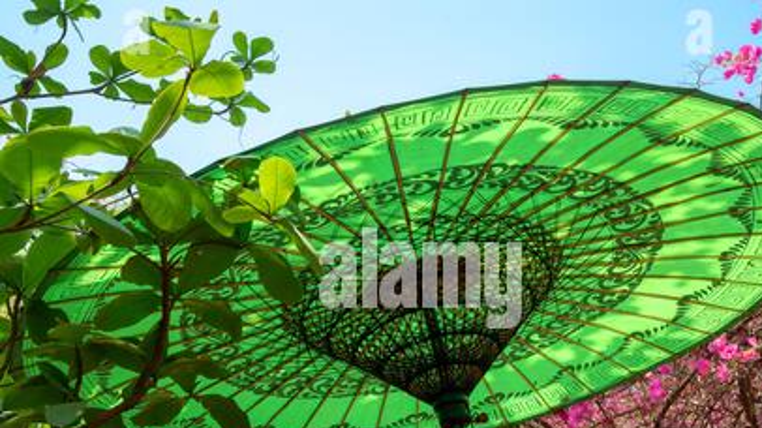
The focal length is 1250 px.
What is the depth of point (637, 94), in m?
2.52
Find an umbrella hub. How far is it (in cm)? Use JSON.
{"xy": [436, 306], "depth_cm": 292.2}
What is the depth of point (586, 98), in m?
2.52
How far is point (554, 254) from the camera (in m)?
2.95
